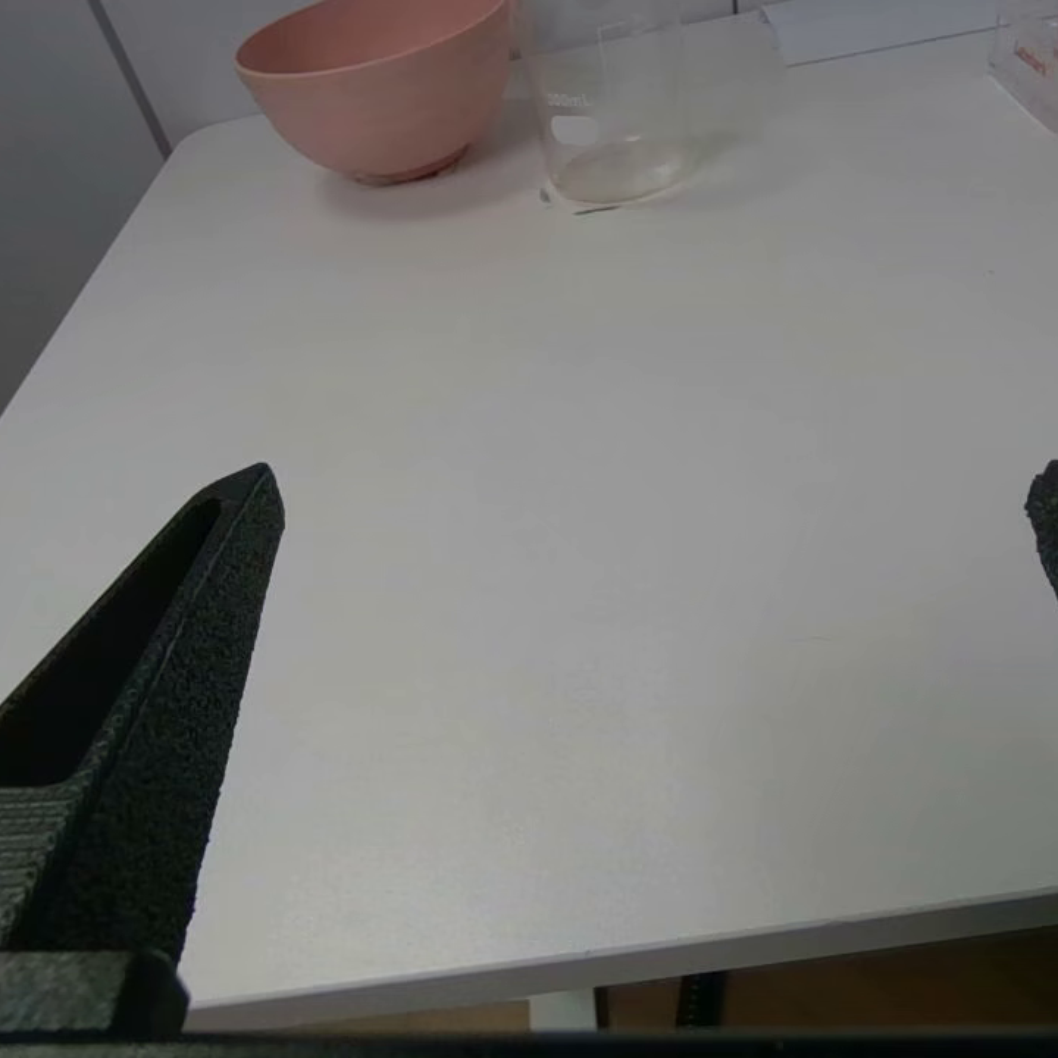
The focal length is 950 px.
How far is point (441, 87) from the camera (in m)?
0.464
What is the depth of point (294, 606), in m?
0.305
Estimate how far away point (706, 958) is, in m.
0.213
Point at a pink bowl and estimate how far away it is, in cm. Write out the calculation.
Location: (376, 75)
Edge pixels: (252, 91), (501, 91)
Size in the image = 501 - 252 = 249 px
Actual size ~ 12.5 cm
Distance from the camera = focal length * actual size / size in the image = 950 * 12.5 / 249 = 47.7 cm
